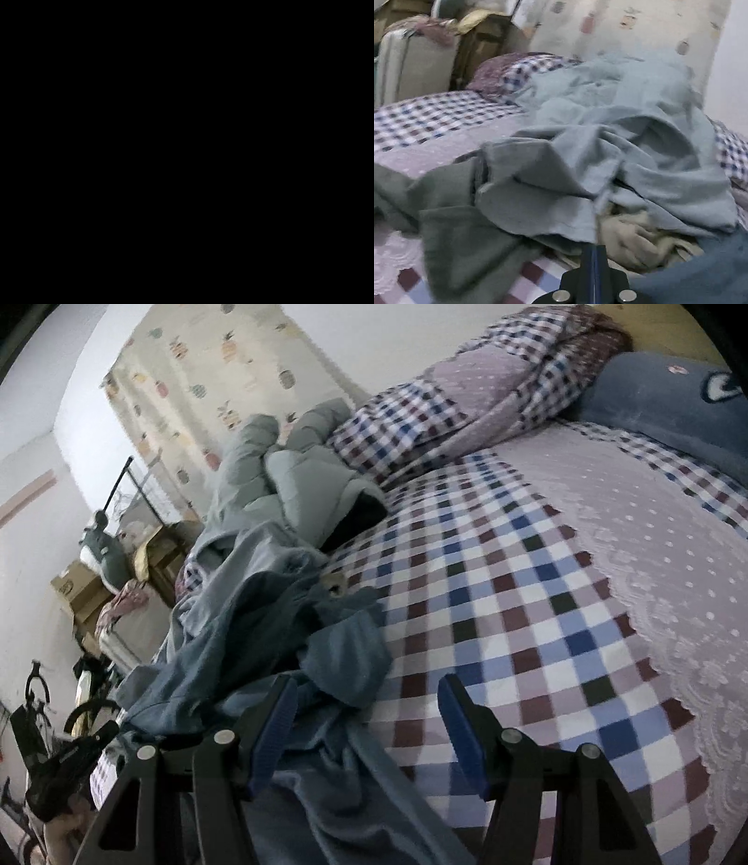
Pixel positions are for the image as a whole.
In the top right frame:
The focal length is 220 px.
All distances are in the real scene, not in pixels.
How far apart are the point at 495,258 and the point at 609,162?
0.211 meters

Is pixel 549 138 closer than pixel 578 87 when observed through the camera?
Yes

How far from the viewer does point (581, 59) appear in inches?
49.68

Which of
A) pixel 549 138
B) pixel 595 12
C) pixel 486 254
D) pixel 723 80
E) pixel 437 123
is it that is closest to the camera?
pixel 486 254

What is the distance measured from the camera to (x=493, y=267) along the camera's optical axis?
18.6 cm

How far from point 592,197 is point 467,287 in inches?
7.58

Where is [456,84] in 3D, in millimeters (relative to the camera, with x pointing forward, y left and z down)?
(1223, 656, -443)

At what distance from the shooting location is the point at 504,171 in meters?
0.204

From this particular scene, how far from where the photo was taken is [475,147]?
45.5 centimetres

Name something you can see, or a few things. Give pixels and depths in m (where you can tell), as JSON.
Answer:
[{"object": "light blue-grey garment", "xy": [631, 162], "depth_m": 0.307}, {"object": "suitcase", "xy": [410, 66]}]

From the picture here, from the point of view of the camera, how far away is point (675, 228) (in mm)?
271

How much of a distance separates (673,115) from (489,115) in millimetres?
510

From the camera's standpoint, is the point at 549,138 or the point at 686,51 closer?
the point at 549,138

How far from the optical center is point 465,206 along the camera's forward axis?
202 mm

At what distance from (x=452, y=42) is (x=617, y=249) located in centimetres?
124.6

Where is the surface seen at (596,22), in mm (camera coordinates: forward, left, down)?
(1172, -180, -812)

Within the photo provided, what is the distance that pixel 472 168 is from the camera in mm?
253

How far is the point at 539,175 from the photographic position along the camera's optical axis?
27.2 centimetres
